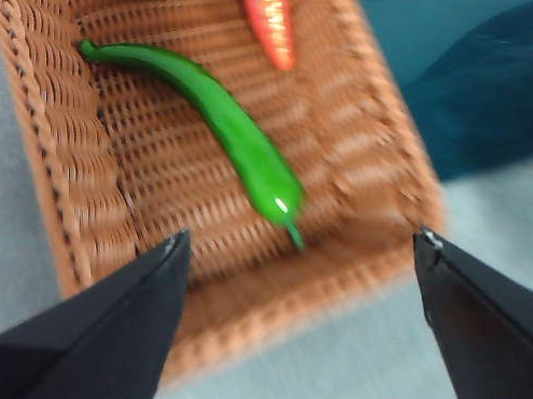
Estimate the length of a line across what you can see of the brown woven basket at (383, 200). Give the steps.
Physical size ≈ 20.0 cm
Edge pixels: (25, 145), (380, 54)
Apparent size = √((380 - 25)² + (145 - 54)²) = 366 px
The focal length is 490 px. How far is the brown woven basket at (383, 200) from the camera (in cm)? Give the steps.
Distance = focal length · physical size / apparent size = 490 · 20.0 / 366 = 26.8 cm
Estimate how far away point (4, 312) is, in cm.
26.5
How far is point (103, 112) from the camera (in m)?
0.296
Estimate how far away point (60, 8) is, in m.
0.298
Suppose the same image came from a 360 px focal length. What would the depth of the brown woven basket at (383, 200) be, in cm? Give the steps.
Distance = focal length · physical size / apparent size = 360 · 20.0 / 366 = 19.7 cm
